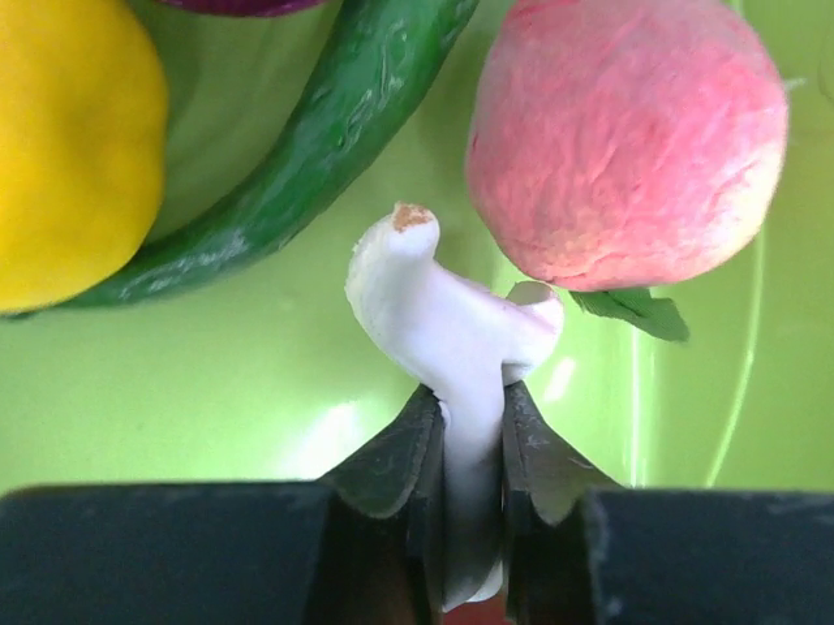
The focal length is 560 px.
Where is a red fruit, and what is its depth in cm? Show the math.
Position in the image: (623, 166)
Edges: (471, 145), (785, 145)
Span in the image = 785 - 471 = 314 px
True span ≈ 6.2 cm
Distance from the camera = focal length · true span / span in the image = 560 · 6.2 / 314 = 11.1 cm
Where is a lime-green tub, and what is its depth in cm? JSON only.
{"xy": [228, 383], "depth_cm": 16.2}
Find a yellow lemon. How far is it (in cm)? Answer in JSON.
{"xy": [47, 90], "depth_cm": 9.0}
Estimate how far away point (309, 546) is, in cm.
3.5
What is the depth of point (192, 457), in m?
0.164
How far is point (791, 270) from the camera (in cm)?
14.9
